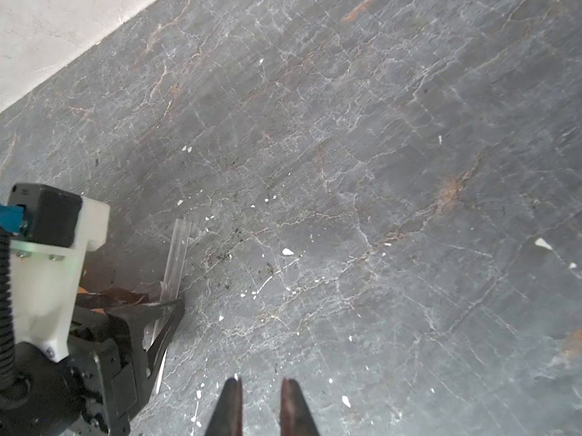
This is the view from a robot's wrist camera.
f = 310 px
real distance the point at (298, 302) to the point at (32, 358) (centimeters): 16.8
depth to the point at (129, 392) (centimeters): 18.6
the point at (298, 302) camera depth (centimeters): 23.4
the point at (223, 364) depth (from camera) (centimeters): 24.3
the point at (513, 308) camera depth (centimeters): 19.3
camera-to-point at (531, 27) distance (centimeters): 22.2
